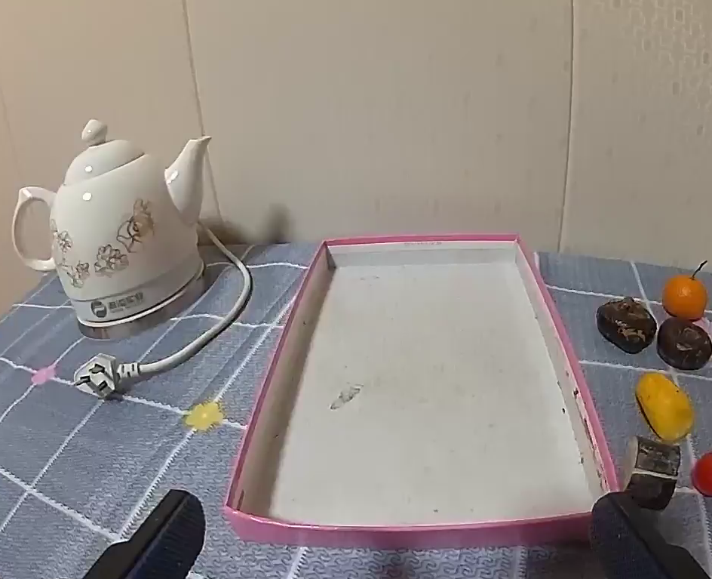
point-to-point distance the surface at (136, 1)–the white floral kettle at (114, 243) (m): 0.306
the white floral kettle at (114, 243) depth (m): 0.361
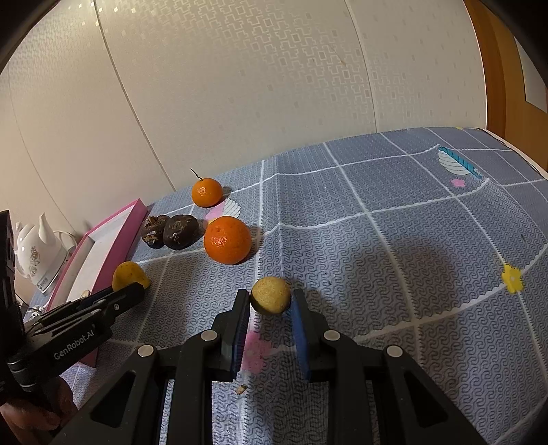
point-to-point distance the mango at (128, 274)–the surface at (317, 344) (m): 0.180
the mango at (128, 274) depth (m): 0.167
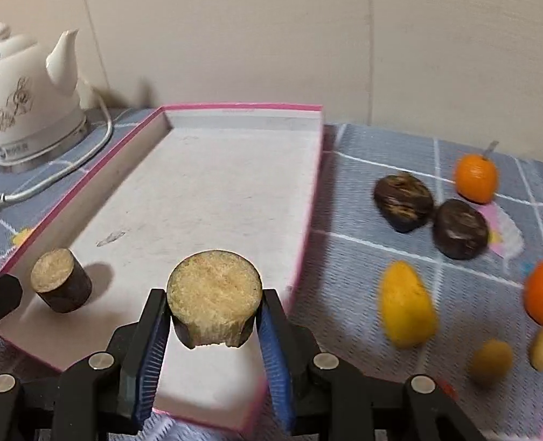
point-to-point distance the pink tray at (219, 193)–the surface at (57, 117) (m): 0.250
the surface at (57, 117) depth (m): 0.332
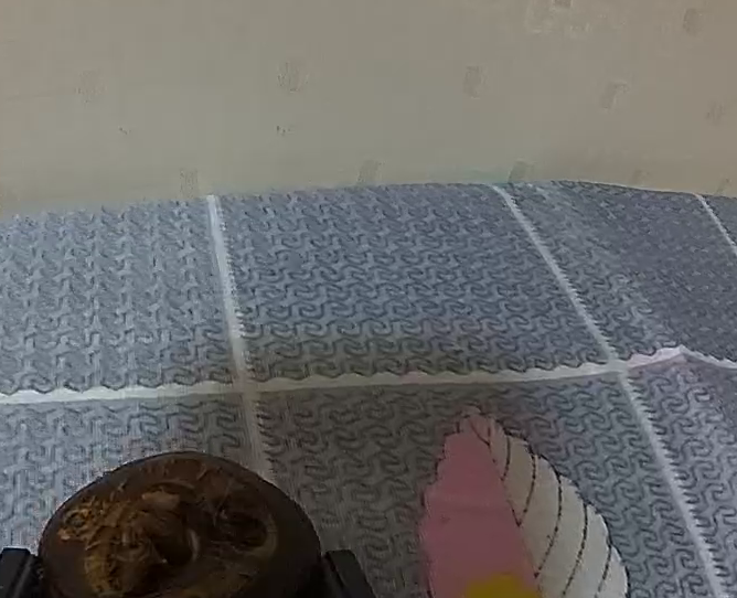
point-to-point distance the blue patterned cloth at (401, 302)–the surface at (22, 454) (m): 0.107
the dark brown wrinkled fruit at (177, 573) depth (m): 0.089
